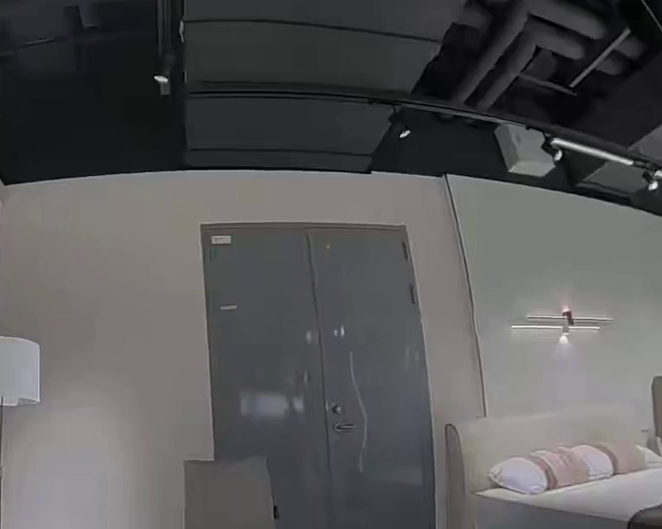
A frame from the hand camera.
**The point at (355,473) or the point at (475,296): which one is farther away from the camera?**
the point at (475,296)

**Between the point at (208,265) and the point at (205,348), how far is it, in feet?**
1.8 ft

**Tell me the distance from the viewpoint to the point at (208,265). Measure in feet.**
10.0 ft

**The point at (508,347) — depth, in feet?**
11.5 ft

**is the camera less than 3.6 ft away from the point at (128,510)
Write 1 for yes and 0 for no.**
0

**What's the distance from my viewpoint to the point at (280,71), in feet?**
8.5 ft

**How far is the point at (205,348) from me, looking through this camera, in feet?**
9.4 ft

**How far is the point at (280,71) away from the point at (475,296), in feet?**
6.7 ft

